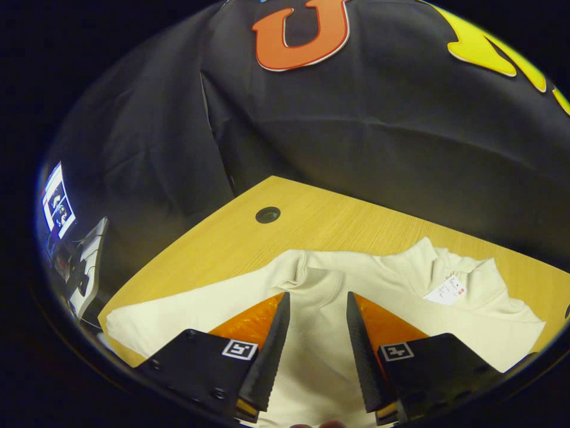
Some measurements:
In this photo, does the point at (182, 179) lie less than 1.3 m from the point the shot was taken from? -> yep
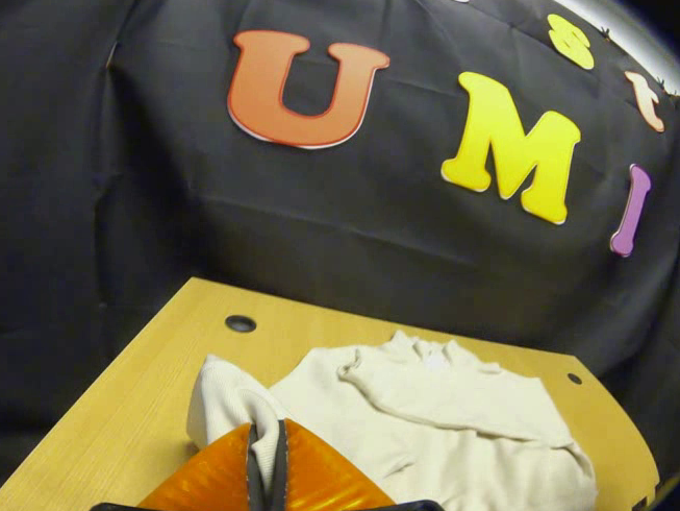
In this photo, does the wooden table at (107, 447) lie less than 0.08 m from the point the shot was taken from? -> nope
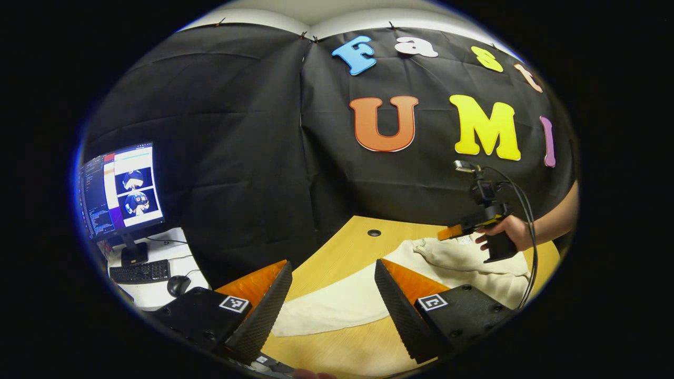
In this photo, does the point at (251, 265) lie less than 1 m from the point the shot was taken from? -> yep
